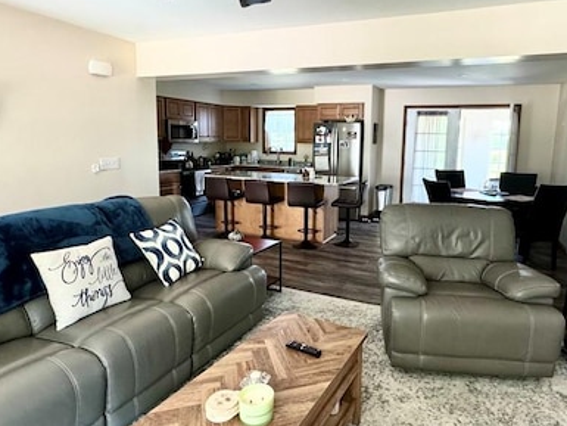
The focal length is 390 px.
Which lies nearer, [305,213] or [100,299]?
[100,299]

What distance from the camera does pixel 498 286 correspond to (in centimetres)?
243

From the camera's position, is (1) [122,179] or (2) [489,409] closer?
(2) [489,409]

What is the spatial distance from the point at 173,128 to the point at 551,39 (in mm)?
5561

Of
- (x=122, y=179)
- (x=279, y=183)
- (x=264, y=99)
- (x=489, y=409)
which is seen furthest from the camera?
(x=264, y=99)

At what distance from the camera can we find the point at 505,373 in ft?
7.41

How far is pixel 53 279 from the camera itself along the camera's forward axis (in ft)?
7.12

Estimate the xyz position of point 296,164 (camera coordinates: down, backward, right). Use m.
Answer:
(-1.02, -7.94, 0.32)

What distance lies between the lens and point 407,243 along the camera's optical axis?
2884mm

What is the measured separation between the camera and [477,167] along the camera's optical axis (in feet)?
22.0

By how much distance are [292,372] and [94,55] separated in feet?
12.1

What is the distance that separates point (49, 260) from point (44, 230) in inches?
9.1

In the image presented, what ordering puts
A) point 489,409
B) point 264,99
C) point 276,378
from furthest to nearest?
point 264,99
point 489,409
point 276,378

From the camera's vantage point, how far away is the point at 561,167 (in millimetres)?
5337

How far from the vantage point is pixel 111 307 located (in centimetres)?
231

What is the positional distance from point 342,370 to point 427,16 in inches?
107

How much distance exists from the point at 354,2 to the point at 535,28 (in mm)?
1329

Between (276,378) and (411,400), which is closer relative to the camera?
(276,378)

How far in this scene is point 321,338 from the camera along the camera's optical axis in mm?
1971

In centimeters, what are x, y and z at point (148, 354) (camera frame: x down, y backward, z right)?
(70, -205, -66)

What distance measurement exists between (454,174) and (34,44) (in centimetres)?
550

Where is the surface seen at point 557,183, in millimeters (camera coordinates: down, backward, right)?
(-463, -5601, 4263)

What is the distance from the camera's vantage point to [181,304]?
237 centimetres
